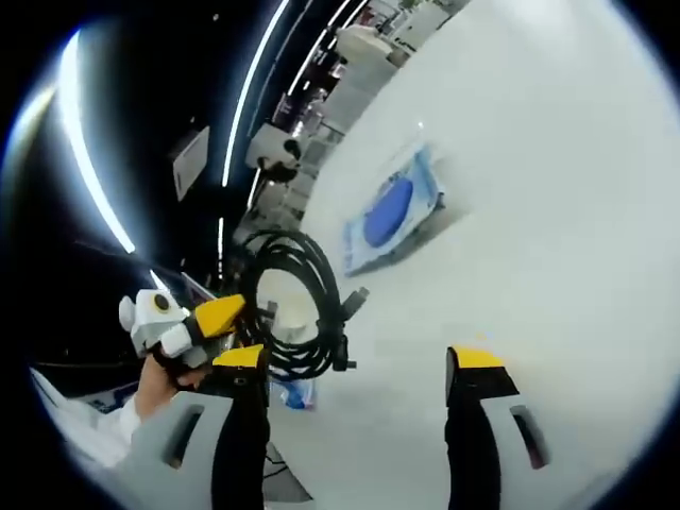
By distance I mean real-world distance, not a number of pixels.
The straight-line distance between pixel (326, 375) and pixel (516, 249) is 29.4 cm.
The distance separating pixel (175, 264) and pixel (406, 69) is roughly 535.0 cm.
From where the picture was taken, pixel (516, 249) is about 12.7 cm away.
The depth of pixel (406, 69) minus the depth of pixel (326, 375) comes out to 27.5 cm.
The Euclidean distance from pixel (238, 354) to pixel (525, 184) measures 21.9 cm.
